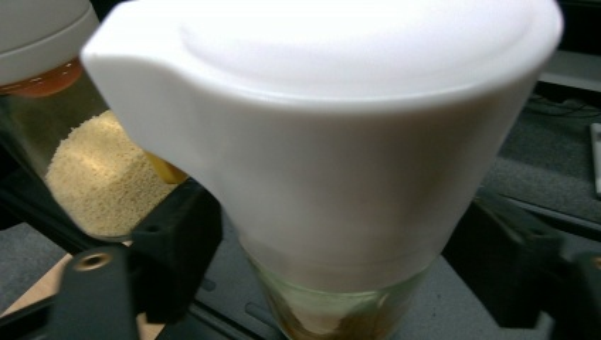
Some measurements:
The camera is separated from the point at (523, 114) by 5.5ft.
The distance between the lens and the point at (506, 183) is 4.4ft.
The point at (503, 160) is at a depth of 4.7ft.
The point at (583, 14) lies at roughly 4.3ft from the camera.
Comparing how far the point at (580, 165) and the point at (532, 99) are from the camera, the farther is the point at (532, 99).
